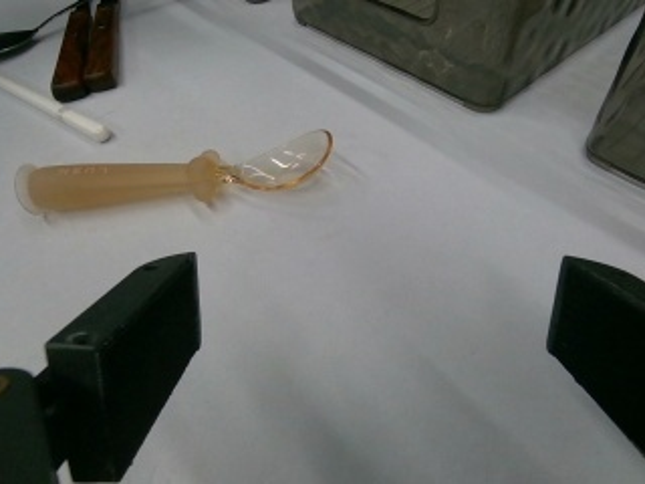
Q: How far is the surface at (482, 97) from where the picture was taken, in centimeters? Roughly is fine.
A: ~20cm
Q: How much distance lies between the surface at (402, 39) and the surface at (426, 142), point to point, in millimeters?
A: ~58mm
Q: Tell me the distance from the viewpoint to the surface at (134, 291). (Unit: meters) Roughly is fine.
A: ~0.07m
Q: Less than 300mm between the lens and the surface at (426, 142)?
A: Yes
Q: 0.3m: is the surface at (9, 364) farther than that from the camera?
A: No
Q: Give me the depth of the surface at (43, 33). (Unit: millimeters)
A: ~299mm
